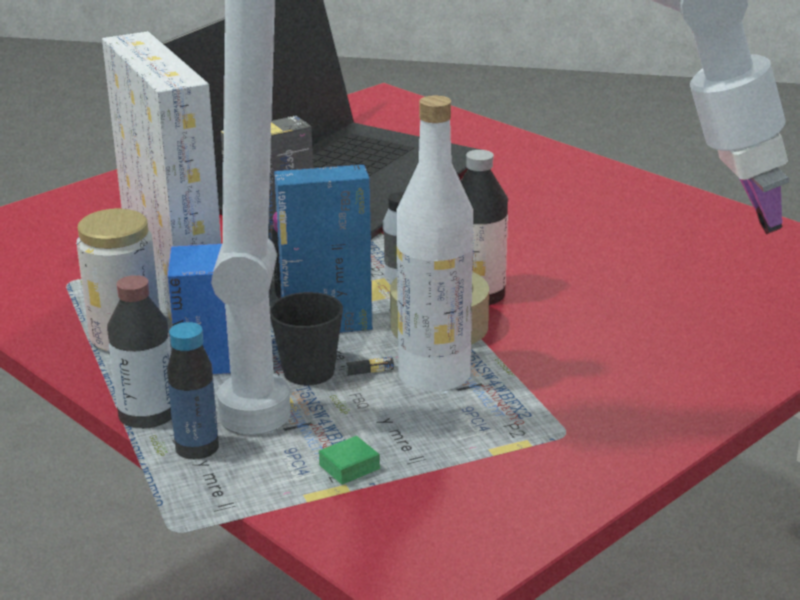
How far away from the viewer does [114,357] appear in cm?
131.1

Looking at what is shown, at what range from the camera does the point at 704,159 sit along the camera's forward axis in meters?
3.91

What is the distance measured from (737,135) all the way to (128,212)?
0.65 metres

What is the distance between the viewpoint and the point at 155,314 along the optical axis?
4.276ft

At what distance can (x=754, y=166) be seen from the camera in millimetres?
1181

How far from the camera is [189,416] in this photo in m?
1.27

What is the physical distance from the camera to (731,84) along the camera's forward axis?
1149mm

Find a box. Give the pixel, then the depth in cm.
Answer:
[327, 238], 144.8 cm

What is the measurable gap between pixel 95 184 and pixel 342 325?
559 mm

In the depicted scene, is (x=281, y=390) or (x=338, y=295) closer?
(x=281, y=390)

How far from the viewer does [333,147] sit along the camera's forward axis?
196.2 cm

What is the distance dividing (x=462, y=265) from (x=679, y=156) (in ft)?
8.95

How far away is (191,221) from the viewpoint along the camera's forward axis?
144.9cm

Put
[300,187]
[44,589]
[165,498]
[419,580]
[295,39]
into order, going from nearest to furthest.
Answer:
[419,580] < [165,498] < [300,187] < [295,39] < [44,589]

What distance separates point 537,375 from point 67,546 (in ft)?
4.09

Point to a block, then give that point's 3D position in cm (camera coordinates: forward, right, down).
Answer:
[349, 459], at (125.5, -4.7, 14.8)

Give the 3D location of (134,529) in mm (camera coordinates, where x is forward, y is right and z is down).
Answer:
(2411, -473, 409)

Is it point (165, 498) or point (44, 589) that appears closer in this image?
point (165, 498)

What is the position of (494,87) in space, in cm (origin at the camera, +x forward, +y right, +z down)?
(448.4, 31.3, -70.5)
